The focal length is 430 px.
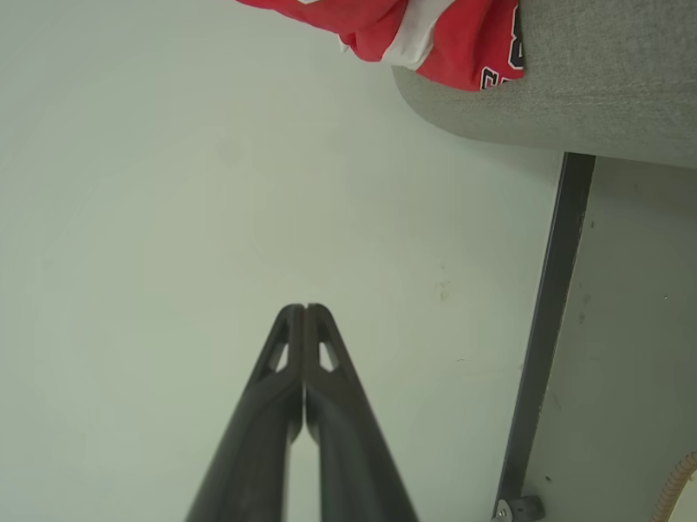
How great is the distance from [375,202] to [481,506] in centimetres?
69.0

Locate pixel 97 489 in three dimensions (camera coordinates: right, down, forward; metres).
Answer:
(-0.426, 0.387, 0.661)

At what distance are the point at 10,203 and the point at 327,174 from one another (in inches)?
15.46

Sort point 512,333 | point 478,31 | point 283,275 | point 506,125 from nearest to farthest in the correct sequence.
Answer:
point 478,31, point 506,125, point 283,275, point 512,333

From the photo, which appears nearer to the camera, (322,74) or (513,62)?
(513,62)

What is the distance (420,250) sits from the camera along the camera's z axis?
2.074ft

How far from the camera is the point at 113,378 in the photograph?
605mm

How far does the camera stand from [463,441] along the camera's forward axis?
78.2cm

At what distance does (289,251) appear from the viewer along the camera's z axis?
59.7 centimetres

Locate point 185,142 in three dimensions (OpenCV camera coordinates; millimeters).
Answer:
(-199, -145, 524)

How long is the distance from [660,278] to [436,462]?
0.486 meters

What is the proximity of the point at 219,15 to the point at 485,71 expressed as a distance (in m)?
0.369

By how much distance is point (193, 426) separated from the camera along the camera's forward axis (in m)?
0.659

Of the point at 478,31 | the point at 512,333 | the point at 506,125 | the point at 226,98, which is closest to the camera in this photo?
the point at 478,31

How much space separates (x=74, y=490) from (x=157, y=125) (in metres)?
0.614

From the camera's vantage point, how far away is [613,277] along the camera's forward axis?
0.618m

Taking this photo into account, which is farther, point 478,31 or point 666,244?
point 666,244

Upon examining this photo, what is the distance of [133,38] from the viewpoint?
18.72 inches

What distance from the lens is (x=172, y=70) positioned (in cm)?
49.6

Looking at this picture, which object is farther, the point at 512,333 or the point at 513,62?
the point at 512,333

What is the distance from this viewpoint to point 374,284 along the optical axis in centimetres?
63.8

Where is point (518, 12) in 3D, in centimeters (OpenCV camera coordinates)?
(8.4, -12.2, 22.4)

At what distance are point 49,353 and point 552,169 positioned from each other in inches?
29.91
